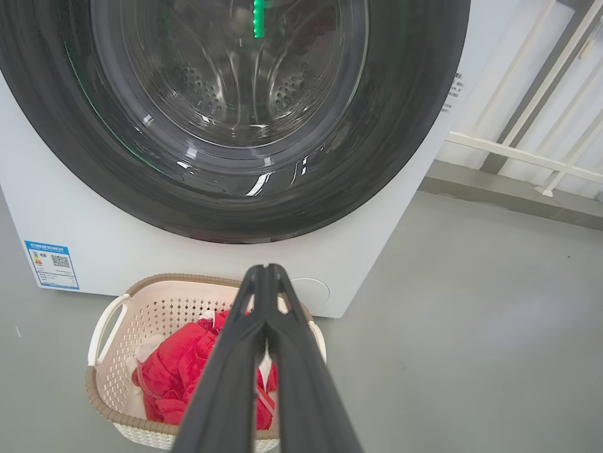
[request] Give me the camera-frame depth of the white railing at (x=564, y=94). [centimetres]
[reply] Around 138.0 cm.
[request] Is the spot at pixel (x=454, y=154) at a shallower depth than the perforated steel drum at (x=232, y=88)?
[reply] Nope
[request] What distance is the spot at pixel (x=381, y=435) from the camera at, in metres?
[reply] 0.521 m or so.
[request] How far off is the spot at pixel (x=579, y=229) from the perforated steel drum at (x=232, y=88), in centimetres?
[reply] About 195.9 cm.
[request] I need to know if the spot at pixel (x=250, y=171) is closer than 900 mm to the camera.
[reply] Yep
